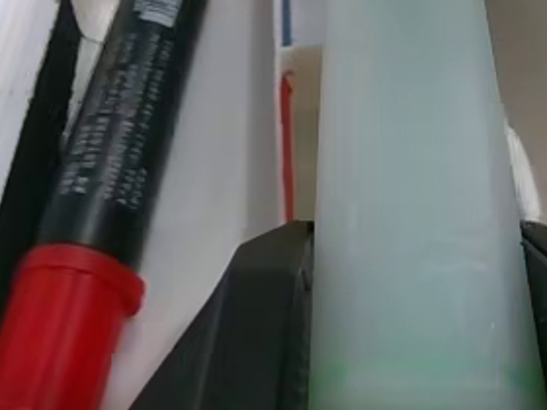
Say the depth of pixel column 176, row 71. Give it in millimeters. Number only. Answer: 159
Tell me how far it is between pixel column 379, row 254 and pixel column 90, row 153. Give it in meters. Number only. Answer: 0.072
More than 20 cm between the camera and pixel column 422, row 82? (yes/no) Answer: no
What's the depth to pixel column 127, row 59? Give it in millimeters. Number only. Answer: 157
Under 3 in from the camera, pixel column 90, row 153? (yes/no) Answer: no
